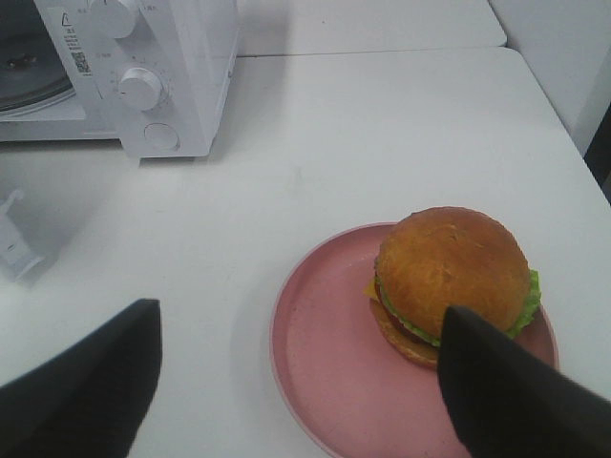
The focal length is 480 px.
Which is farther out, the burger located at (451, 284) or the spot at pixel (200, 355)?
The spot at pixel (200, 355) is the more distant one.

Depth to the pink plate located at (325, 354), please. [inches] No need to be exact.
Maybe 14 inches.

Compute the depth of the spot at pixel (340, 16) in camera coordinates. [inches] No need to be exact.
Around 29 inches.

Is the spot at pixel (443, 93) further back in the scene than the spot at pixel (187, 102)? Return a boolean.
True

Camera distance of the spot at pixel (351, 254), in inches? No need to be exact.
Estimated at 16 inches.

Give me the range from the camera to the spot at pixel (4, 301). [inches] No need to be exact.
Estimated at 17 inches.

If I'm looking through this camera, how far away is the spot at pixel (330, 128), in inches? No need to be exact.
It's about 22 inches away.

